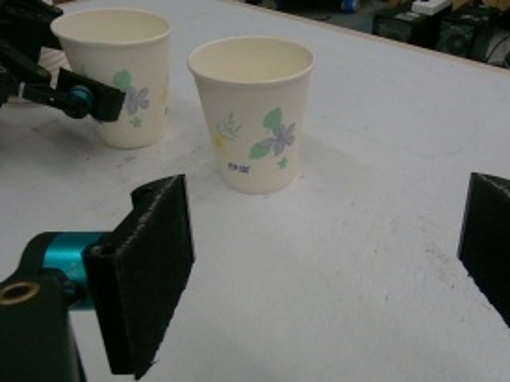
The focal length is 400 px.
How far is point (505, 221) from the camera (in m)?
0.09
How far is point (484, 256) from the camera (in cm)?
10.2
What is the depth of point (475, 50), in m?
1.66
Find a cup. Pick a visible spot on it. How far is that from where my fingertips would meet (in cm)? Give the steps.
Where the fingertips would meet: pixel (326, 245), depth: about 11.2 cm
Cup: pixel (249, 69), depth: about 26.1 cm
Ahead = object depth - fingertip depth = 26.1 - 11.2 = 14.9 cm
Right of the fingertips: about -3.8 cm
Down from the fingertips: about -10.6 cm
Total distance = sqrt(ahead^2 + right^2 + down^2) = sqrt(14.9^2 + (-3.8)^2 + (-10.6)^2) = 18.7 cm
